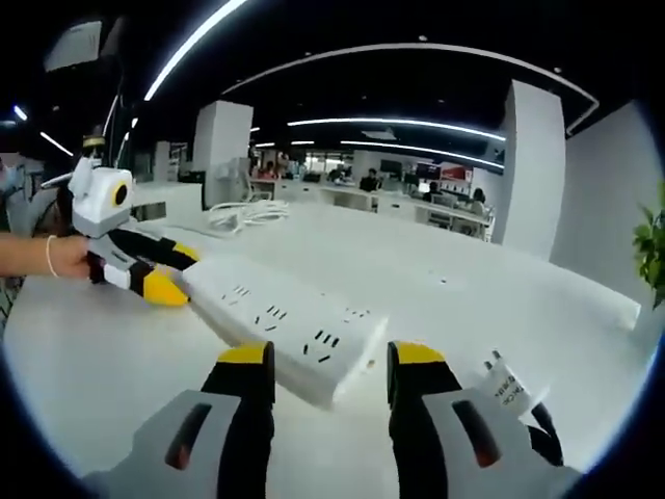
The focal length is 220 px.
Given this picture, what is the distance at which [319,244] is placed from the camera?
0.436m

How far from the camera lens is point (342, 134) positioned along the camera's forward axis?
15.194ft

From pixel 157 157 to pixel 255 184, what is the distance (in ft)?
10.123

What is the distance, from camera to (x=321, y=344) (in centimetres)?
13.6

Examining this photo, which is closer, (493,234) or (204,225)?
(204,225)

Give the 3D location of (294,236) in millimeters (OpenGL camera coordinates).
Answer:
(-78, 29, -472)

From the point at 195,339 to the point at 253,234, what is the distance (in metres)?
0.327

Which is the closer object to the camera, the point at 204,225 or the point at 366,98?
the point at 204,225

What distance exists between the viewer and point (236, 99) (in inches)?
143.68

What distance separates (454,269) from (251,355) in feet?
1.326

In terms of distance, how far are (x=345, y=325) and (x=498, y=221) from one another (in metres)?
2.893

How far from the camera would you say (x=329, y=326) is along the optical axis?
14.9 centimetres

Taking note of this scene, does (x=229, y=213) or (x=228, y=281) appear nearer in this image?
(x=228, y=281)

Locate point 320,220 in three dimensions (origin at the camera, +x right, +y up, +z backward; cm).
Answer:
(-3.0, 8.6, -65.6)

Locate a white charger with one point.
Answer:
[503, 387]

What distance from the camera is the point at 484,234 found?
2.233m

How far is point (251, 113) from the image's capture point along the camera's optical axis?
162.66 inches

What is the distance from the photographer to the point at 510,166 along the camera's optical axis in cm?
180.2
